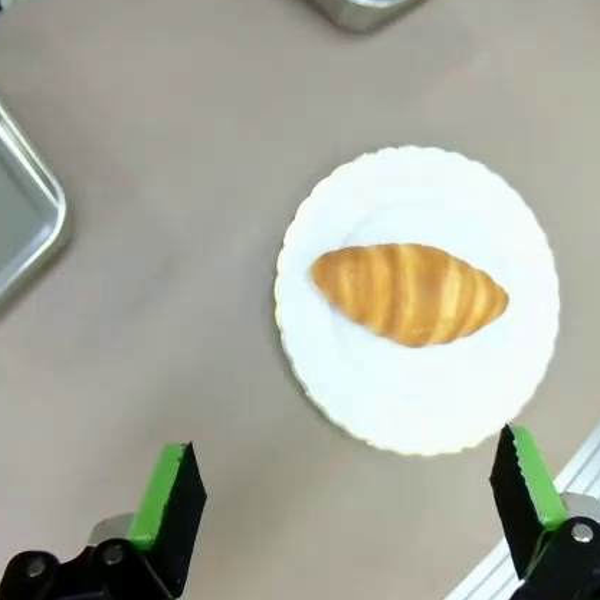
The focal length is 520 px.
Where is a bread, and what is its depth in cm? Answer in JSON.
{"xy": [410, 292], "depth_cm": 33.3}
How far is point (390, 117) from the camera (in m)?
0.38
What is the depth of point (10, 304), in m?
0.32
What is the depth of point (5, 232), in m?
0.32
